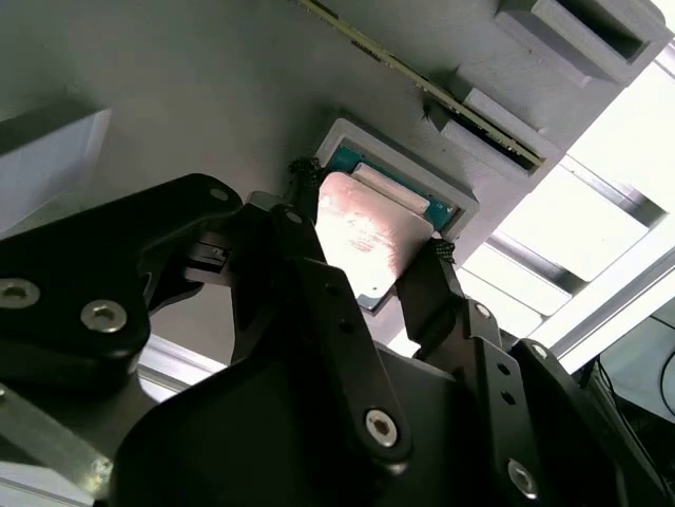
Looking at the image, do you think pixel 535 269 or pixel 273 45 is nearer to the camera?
pixel 273 45

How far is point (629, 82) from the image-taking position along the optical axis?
110mm

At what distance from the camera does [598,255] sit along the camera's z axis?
0.569 ft

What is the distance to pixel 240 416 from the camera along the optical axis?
63mm

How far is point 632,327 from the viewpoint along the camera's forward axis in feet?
0.626

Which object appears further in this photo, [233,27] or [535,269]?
[535,269]

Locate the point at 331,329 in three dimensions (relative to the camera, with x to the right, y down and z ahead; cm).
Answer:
(-0.1, 1.4, 7.6)

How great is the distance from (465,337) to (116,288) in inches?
3.10

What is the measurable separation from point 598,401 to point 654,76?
105.5 centimetres

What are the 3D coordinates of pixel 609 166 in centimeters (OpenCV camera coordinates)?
(10.1, -3.1, 15.3)

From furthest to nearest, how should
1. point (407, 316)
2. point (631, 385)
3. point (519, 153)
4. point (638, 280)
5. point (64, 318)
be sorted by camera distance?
point (631, 385) → point (638, 280) → point (407, 316) → point (519, 153) → point (64, 318)

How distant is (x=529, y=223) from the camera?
166 millimetres

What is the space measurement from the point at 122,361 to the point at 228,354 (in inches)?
5.80

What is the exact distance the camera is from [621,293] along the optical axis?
182 mm

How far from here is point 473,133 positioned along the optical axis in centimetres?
11.9

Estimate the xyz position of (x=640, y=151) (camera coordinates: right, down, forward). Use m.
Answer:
(0.111, -0.036, 0.150)

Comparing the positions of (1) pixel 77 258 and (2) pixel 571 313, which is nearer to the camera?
(1) pixel 77 258

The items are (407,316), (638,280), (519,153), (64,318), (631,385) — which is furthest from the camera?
(631,385)

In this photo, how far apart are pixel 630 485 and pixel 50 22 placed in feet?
0.629

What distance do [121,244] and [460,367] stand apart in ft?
0.251

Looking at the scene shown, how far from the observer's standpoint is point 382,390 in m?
0.069

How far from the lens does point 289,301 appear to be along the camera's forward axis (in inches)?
3.40
